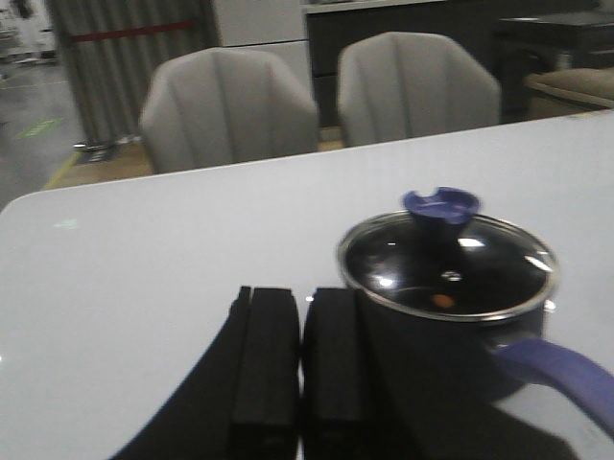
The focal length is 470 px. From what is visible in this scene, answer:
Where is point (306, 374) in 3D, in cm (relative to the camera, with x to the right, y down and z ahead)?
(0.0, 3.1, 8.7)

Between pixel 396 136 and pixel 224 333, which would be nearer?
pixel 224 333

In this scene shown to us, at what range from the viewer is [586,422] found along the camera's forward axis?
33.2 cm

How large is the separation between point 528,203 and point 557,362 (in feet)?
1.466

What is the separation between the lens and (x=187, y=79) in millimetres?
1307

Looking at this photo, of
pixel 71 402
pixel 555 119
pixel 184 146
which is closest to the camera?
pixel 71 402

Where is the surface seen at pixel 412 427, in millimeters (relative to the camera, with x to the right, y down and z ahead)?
(14, 29, 63)

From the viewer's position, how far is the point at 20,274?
58.7 cm

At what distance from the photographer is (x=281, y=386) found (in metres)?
0.078

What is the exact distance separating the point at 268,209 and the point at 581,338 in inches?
17.22

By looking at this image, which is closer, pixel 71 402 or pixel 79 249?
pixel 71 402

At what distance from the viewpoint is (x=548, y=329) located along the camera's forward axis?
424mm

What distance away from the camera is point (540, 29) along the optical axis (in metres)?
2.007

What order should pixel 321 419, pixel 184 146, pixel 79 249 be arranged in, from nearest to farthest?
1. pixel 321 419
2. pixel 79 249
3. pixel 184 146

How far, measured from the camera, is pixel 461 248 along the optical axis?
37.4 cm

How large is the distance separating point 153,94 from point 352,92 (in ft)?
1.764

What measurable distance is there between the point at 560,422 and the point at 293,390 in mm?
337

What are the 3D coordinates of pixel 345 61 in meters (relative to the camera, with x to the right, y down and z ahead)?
(0.109, -0.420, 1.347)

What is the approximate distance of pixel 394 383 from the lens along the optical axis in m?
0.073

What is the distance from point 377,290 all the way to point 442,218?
7.1 centimetres

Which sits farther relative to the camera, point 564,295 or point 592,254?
point 592,254

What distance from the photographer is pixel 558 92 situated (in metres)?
1.695

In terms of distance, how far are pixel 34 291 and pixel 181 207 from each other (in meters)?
0.245
